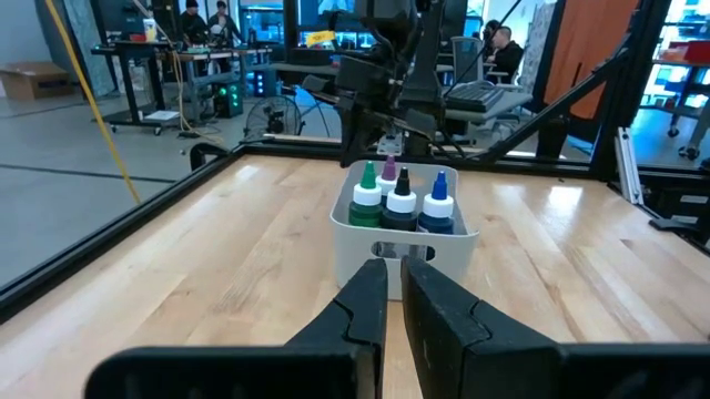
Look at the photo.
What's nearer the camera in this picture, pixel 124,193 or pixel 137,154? Pixel 124,193 is closer.
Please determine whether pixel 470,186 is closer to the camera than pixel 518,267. no
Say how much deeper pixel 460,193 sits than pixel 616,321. Around 11.2in, I think.
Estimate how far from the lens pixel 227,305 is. About 13.5in from the camera.
